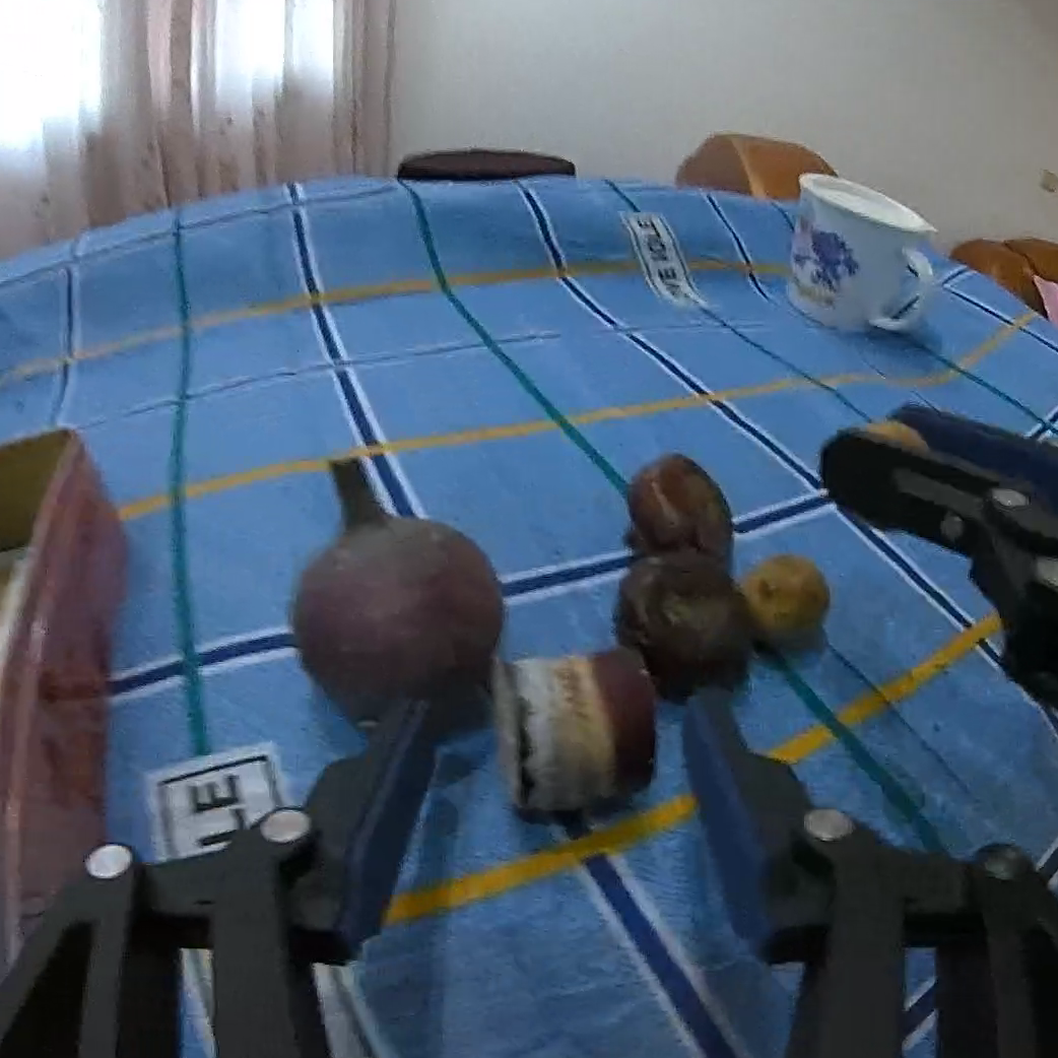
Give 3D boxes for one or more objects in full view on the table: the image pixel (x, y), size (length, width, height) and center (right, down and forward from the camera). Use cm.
- dark brown fruit: [394, 609], [4.3, 4.0, 4.3], [-3.0, 2.5, 13.9] cm

